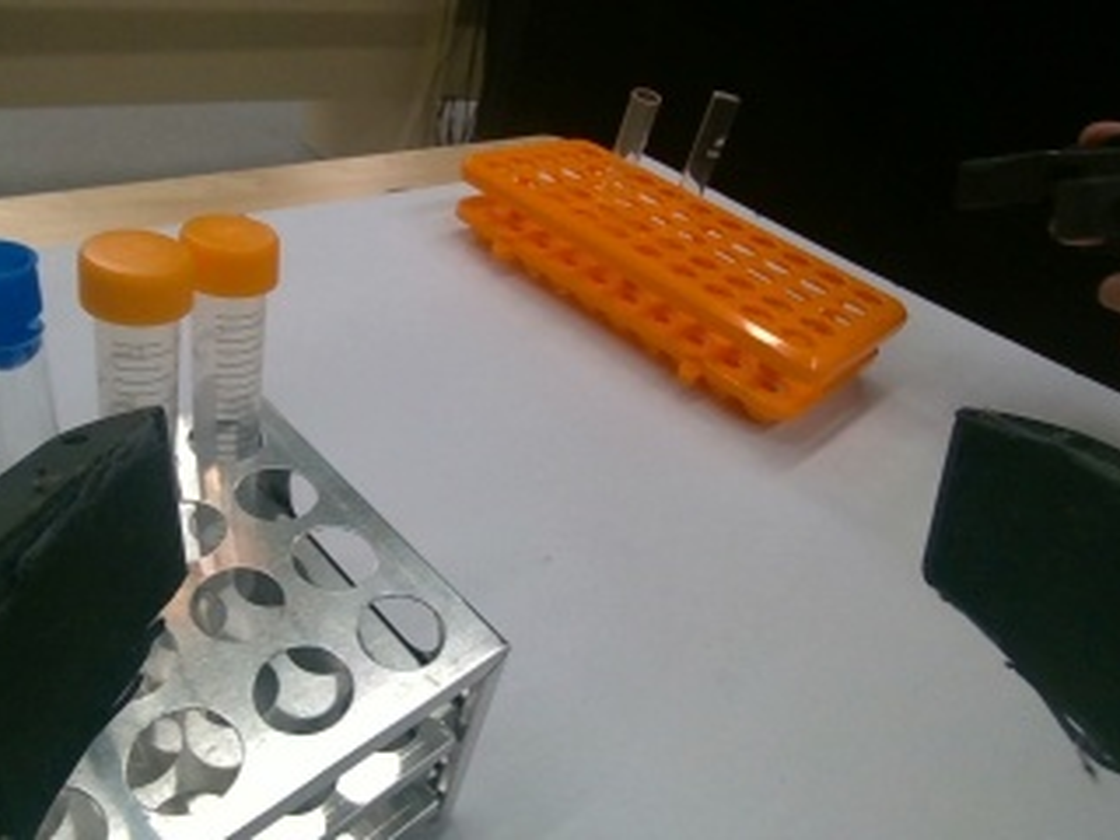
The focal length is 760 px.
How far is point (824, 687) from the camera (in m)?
0.26
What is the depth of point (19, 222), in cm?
42.9
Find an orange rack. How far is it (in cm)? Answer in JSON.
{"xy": [764, 323], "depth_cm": 36.1}
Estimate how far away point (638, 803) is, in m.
0.22
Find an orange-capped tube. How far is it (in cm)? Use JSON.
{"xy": [232, 243], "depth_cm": 15.8}
